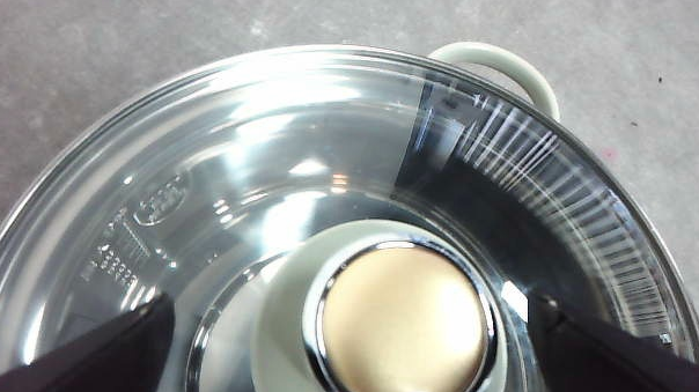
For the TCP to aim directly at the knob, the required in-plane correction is 12 mm right and 3 mm down.
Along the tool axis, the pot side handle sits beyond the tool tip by 144 mm.
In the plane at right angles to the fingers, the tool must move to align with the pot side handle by 68 mm right and 46 mm up.
